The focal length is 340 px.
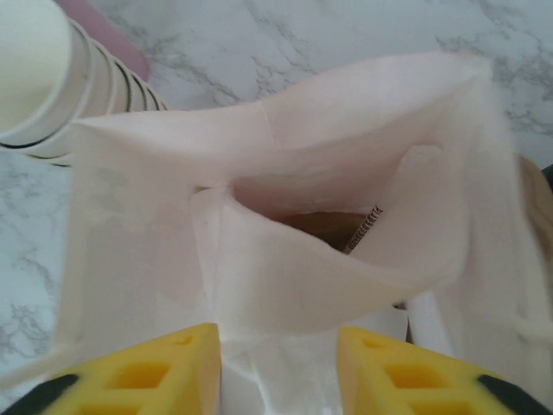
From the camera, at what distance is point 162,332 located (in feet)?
0.452

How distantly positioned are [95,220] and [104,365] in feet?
0.156

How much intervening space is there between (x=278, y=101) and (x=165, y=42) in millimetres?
405

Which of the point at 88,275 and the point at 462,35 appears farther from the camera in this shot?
the point at 462,35

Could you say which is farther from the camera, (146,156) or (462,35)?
(462,35)

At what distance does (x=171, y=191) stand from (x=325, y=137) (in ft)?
0.239

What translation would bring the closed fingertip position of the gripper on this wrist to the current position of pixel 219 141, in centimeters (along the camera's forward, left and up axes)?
(1.2, 1.8, 5.7)

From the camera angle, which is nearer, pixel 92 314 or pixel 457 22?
pixel 92 314

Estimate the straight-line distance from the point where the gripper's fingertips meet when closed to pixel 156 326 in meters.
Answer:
0.063

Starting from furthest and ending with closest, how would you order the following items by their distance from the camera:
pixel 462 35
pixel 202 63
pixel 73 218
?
pixel 202 63
pixel 462 35
pixel 73 218

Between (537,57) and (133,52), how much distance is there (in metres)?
0.426

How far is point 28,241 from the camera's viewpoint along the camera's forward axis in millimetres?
420

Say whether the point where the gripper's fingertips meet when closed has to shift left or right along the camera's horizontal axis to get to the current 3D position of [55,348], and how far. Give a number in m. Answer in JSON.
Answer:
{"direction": "left", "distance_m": 0.058}

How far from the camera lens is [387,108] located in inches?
3.69

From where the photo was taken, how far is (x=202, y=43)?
0.414 meters

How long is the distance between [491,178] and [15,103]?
0.758ft

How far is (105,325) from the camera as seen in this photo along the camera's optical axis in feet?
0.341

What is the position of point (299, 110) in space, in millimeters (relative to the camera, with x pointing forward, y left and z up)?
(95, -6, 28)

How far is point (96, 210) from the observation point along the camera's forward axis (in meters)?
0.101

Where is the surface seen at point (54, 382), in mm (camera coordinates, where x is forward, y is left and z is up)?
(61, 41, -31)

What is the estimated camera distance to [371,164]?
0.133 metres

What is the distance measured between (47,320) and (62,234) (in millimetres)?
101

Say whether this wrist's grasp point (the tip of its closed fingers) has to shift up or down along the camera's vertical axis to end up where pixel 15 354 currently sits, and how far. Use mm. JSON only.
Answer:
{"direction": "down", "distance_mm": 133}

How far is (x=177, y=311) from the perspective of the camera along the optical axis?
0.148 meters

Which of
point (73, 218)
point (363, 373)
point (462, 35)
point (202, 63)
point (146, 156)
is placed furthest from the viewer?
point (202, 63)

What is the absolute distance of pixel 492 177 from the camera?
0.082m

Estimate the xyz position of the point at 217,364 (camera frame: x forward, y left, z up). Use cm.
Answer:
(9.1, 1.6, -4.2)
